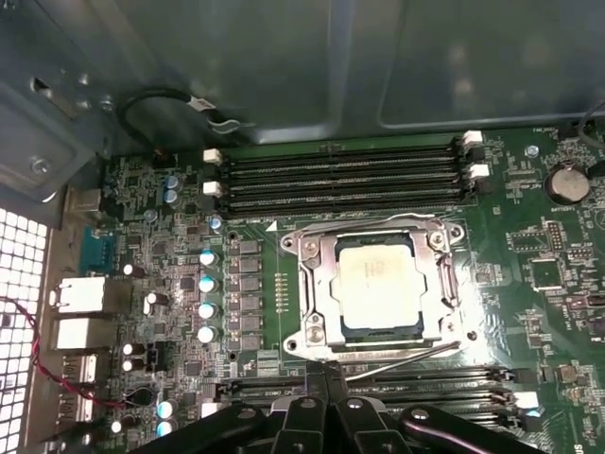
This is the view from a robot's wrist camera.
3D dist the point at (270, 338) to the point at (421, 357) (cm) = 7.9
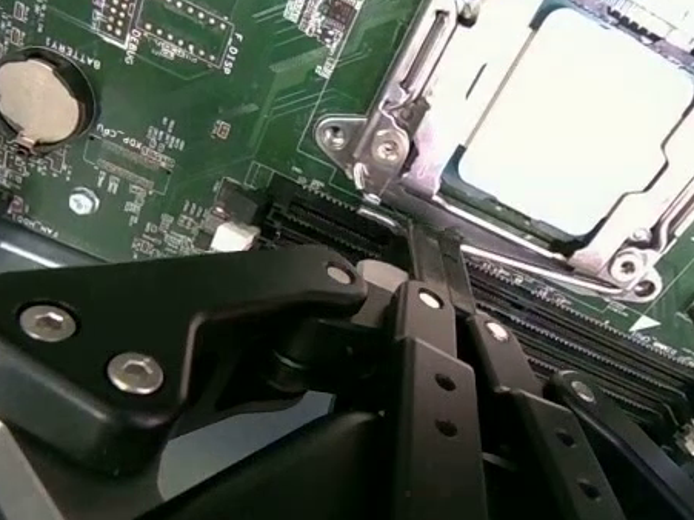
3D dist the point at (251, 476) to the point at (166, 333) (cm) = 2.2
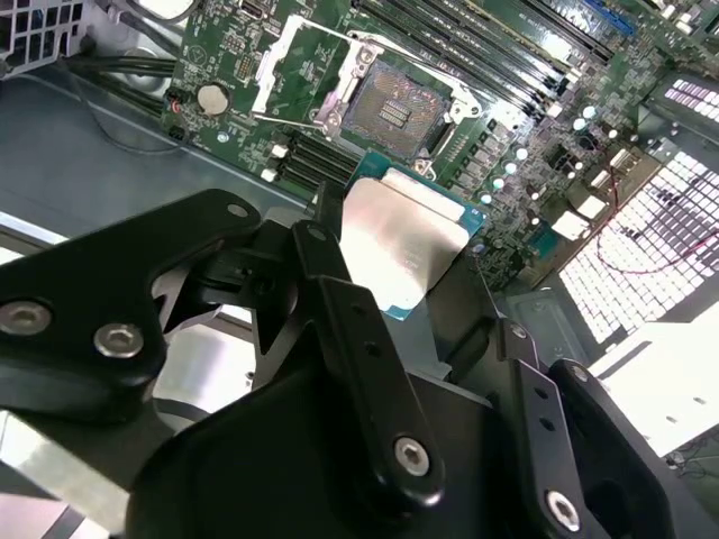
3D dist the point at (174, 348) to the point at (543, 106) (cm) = 36.2
